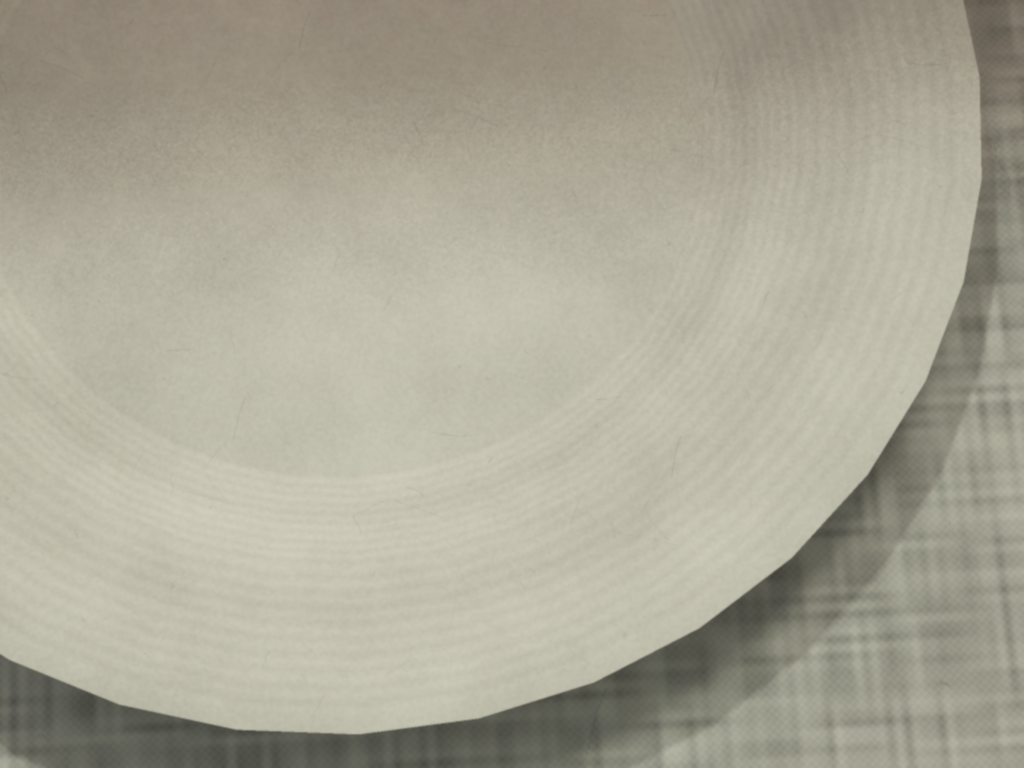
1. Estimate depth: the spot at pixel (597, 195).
around 0.51 meters
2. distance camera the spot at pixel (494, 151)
around 0.52 meters
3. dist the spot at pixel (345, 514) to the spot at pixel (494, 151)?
around 0.07 meters
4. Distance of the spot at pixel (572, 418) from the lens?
around 0.50 meters
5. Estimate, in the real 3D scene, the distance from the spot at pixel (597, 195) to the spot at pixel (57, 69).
around 0.10 meters
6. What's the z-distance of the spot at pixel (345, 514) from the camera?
around 0.49 meters
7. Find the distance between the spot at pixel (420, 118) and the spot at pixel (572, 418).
around 0.06 meters
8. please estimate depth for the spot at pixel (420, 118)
around 0.52 meters
